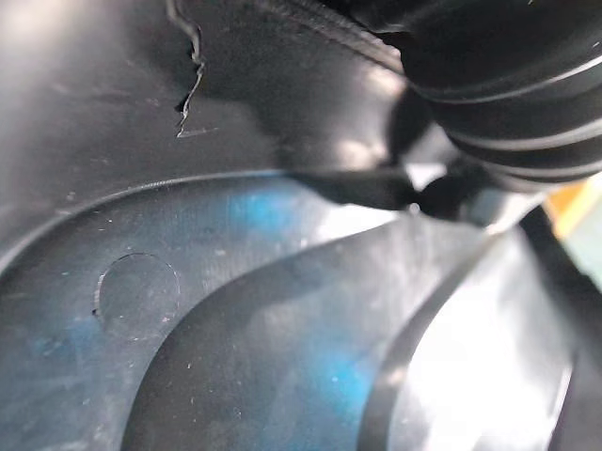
Query: Give me the range from the camera to pixel (194,144). In cm, please.
Result: 7 cm.
Query: Give me the range from the camera to pixel (254,226). In cm, please.
Result: 9 cm.
Query: Give me the range from the camera to pixel (233,151). In cm, please.
Result: 8 cm.
